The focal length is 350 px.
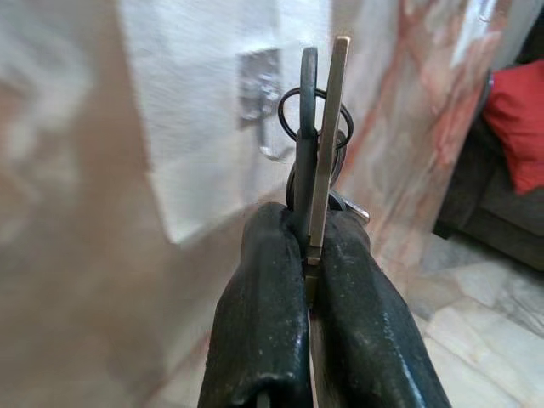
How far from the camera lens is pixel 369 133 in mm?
223

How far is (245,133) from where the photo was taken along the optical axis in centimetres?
12.7

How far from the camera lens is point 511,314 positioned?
1.077 m

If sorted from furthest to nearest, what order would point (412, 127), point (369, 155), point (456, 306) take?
point (456, 306) → point (412, 127) → point (369, 155)

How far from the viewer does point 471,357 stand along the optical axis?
38.13 inches

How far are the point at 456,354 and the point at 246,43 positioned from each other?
3.708ft

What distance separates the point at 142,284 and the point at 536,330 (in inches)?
51.49

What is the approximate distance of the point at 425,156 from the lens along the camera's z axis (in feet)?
1.208

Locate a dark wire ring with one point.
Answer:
(319, 127)

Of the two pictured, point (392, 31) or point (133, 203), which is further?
point (392, 31)

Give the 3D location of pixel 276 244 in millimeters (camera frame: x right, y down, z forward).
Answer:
(0, 9, 72)

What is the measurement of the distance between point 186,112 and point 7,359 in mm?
82

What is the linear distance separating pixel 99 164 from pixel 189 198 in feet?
0.115

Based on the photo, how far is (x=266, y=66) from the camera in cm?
12.3

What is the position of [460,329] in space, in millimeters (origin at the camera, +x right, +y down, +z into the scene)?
(570, 391, 1033)

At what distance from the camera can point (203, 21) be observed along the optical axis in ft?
0.316

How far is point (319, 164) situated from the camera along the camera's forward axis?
72mm

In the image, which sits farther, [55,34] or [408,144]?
[408,144]
